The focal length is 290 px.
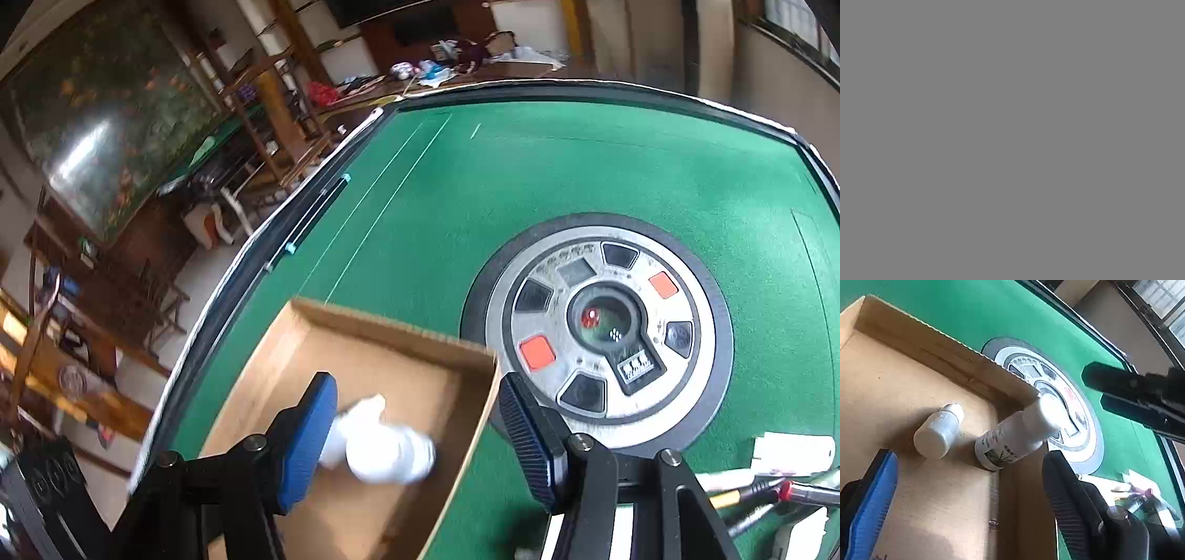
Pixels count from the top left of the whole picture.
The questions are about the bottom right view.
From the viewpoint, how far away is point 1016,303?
21.46 inches

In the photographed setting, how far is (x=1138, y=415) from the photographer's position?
234 mm

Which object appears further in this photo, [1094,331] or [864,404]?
[1094,331]

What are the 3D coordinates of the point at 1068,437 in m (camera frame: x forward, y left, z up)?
(0.369, -0.072, -0.024)

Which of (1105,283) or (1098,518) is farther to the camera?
(1105,283)

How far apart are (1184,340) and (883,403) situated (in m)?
1.901

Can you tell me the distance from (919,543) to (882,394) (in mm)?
119

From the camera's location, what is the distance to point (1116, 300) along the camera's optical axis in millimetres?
1948

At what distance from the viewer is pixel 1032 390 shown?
0.298 m

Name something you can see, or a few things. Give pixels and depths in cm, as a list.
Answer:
- shallow cardboard box [889,330]: 23.6 cm
- small white bottle [937,431]: 19.2 cm
- white spray bottle [1012,435]: 21.4 cm

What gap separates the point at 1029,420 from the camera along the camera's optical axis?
206mm

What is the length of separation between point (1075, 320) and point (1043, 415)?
0.614m

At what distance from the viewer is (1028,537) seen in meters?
0.211

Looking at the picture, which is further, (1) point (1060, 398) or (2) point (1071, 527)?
(1) point (1060, 398)

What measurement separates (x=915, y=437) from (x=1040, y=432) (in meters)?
0.088

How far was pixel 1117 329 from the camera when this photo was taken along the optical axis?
6.085 feet

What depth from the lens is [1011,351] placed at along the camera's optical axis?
0.401 m

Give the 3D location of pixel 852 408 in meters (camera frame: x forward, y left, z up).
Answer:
(0.185, 0.114, 0.005)
